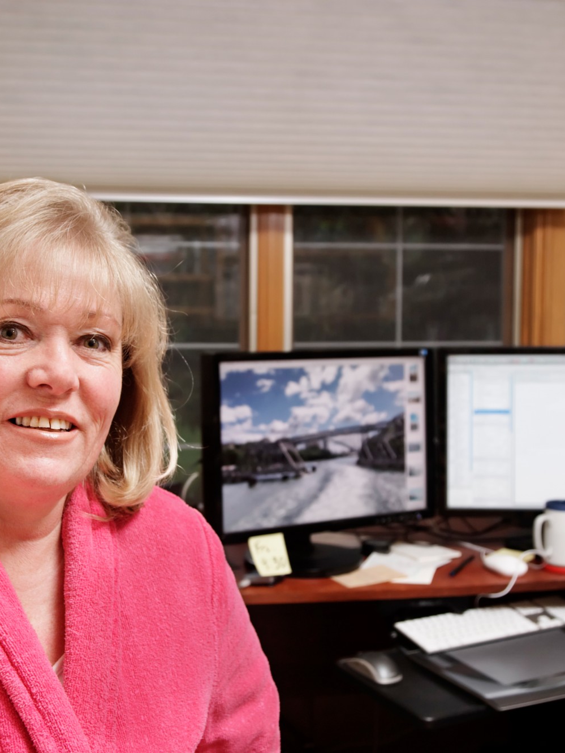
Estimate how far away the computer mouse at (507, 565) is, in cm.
181.4
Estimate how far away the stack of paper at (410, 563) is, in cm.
190.6
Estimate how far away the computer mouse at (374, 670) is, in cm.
154.7
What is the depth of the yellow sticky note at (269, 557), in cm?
174.9
